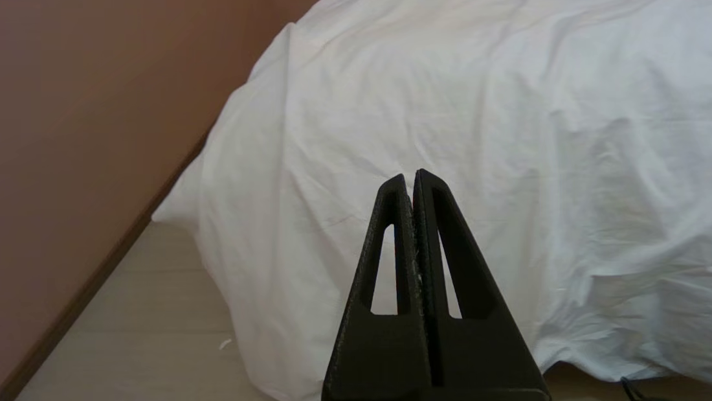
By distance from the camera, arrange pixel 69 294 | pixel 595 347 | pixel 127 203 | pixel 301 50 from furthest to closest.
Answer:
pixel 127 203
pixel 69 294
pixel 301 50
pixel 595 347

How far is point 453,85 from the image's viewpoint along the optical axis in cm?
48.0

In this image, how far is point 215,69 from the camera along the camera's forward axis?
190.8 centimetres

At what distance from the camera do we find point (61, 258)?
1100 mm

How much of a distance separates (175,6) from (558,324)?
172.4 cm

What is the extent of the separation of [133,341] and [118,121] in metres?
0.68

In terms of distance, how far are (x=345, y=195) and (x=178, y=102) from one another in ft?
4.43

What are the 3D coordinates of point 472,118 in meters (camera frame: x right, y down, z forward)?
(0.131, -0.093, 0.469)

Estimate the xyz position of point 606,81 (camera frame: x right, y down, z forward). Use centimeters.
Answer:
(26.8, -12.7, 43.6)

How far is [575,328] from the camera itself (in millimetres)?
502

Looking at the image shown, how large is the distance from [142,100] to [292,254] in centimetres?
116.1

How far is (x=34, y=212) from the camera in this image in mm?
1034

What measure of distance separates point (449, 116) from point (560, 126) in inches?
4.67

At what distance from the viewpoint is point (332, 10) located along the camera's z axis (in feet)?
2.43

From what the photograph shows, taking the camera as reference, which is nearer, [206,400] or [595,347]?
[595,347]

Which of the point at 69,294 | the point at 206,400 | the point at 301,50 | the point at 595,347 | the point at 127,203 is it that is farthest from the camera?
the point at 127,203

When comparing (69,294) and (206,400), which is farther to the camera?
(69,294)

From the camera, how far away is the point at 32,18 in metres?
1.06

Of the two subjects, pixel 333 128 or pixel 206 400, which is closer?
pixel 333 128

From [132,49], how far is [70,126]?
384 millimetres

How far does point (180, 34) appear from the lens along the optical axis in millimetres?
1661

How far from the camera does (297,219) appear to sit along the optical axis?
20.78 inches

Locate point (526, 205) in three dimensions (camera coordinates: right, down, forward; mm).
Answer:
(189, 5, 456)
